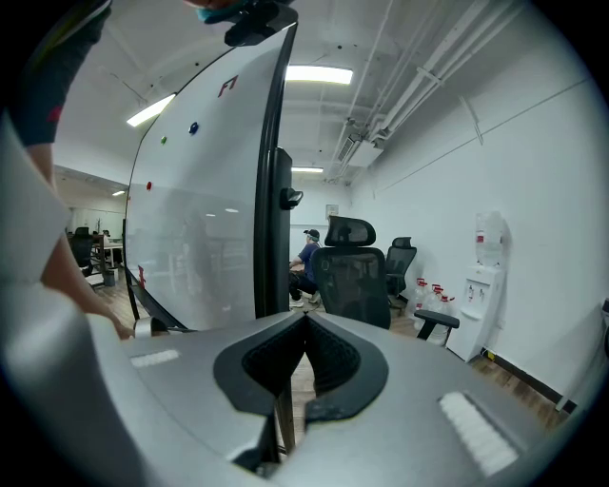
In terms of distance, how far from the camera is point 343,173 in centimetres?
433.9

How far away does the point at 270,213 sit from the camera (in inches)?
5.44

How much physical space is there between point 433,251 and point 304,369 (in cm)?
202.2

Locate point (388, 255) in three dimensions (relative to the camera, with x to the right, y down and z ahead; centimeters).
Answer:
(131.5, 23.4, 214.0)

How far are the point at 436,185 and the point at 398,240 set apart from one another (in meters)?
0.96

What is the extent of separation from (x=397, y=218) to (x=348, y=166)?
2.42 meters

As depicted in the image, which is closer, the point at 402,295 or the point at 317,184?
the point at 402,295

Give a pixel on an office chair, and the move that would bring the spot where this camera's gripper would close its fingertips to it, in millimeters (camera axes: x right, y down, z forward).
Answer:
(354, 277), offset (264, 145, 644)

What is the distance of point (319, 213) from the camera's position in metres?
5.00

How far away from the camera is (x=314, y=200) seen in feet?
16.32

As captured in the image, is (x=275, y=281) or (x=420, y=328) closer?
(x=275, y=281)

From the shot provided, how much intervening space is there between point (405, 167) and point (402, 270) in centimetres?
176.3

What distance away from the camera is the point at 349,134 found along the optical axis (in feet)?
8.33

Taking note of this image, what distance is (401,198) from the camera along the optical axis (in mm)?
2255

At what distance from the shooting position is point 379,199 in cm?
303.6

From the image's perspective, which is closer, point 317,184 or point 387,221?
point 387,221

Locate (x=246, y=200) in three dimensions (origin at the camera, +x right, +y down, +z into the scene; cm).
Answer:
(-7.3, -4.9, 16.3)

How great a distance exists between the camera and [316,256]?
0.72 meters
